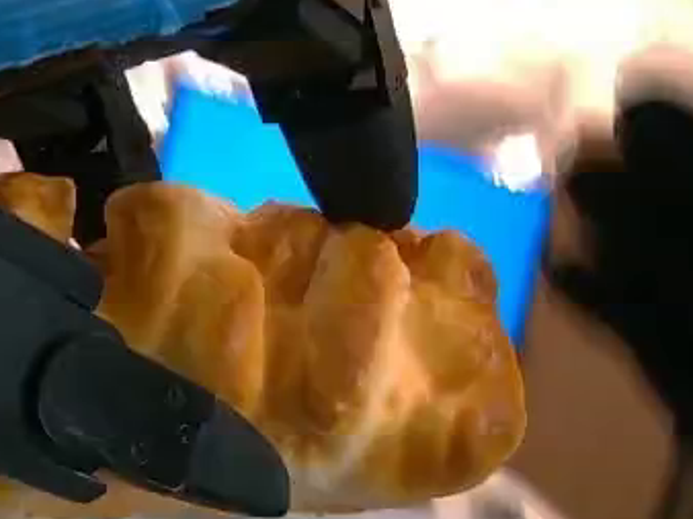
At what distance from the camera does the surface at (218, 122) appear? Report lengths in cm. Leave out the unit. 105.5
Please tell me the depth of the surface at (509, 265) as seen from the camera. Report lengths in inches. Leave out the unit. 49.2
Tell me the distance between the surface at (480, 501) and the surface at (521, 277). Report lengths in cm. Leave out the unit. 34.3
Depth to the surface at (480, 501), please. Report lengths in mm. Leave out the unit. 1243
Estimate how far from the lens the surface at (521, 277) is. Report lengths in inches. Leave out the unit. 49.7
